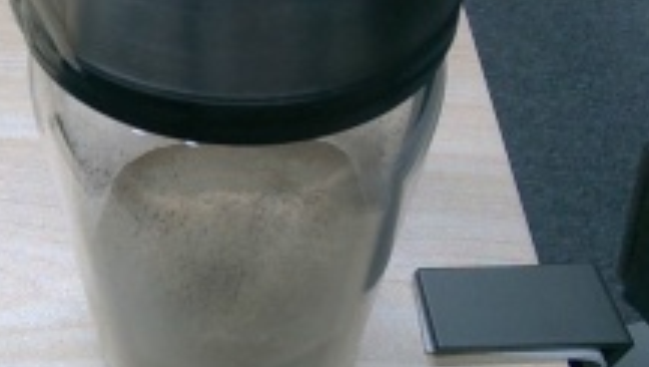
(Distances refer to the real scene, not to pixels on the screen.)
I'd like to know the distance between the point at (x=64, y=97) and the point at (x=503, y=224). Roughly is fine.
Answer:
About 11 centimeters.
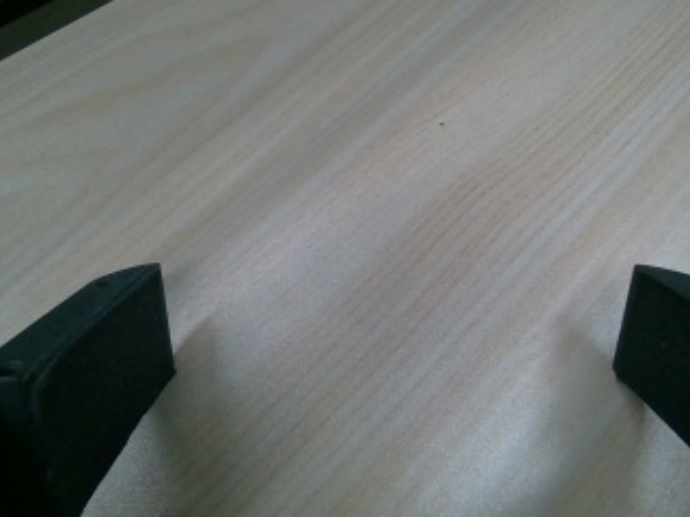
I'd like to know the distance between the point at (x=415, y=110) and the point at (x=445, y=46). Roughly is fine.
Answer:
About 4 centimeters.
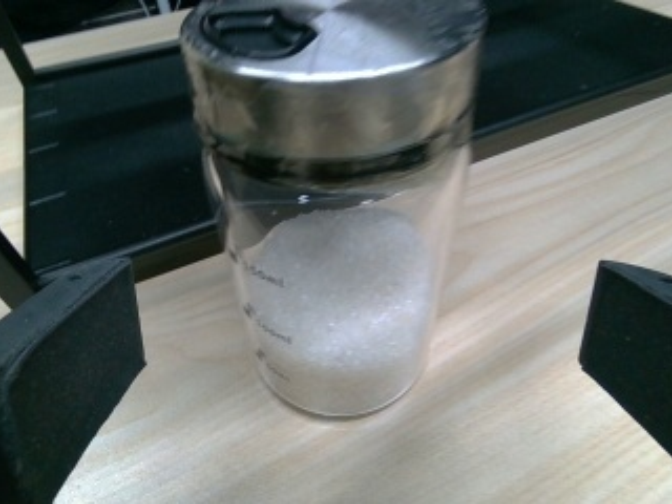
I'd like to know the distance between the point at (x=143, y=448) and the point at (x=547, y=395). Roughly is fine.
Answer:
About 15 centimeters.
